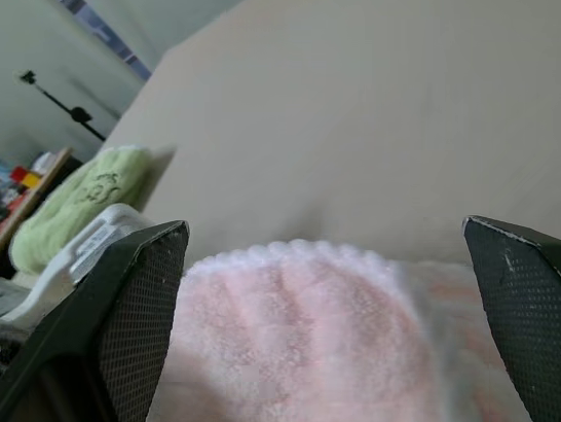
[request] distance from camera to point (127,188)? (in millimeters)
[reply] Approximately 457 mm.
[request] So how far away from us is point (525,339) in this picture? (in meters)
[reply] Around 0.075 m.
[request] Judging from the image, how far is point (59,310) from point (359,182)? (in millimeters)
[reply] Estimated: 196 mm.
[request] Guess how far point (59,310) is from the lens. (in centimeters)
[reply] 6.3 cm, roughly.
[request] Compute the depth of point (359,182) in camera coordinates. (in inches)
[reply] Roughly 9.4 in from the viewpoint.
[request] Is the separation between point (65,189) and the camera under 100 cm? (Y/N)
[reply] Y.
